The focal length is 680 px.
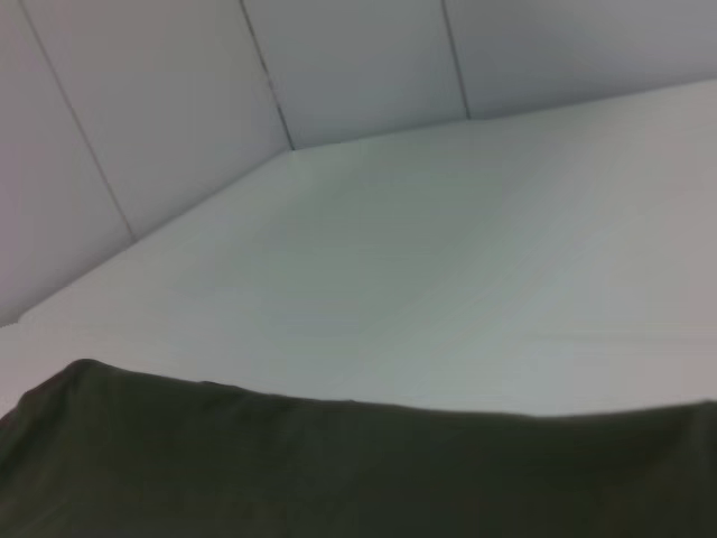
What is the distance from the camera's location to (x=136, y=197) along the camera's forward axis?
103.1 centimetres

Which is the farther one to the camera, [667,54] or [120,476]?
[667,54]

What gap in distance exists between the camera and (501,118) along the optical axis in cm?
100.0

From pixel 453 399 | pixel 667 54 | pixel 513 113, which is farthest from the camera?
pixel 513 113

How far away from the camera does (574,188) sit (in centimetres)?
67.7

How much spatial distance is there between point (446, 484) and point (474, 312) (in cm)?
18.4

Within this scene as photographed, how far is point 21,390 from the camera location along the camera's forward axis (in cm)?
65.4

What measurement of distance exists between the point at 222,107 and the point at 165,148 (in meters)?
0.141

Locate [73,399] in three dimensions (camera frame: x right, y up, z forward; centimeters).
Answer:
(-24.9, -11.0, 58.5)

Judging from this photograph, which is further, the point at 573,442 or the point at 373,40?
the point at 373,40

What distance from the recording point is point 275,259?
765 mm

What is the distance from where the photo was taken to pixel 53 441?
535mm

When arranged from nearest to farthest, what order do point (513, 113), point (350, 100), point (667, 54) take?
point (667, 54) < point (513, 113) < point (350, 100)

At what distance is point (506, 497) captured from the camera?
33.4cm

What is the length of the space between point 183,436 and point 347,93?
2.577 ft

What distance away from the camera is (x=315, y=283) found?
666 mm

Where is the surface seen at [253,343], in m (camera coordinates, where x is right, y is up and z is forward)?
(-0.096, -0.063, 0.585)

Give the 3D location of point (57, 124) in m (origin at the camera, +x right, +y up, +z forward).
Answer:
(-0.417, 0.198, 0.930)

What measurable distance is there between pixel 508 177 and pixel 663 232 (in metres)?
0.251

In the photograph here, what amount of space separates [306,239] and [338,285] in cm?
16.8

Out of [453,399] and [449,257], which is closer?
[453,399]

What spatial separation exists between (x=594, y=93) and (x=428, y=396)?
2.120 feet

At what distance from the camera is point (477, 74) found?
3.275ft
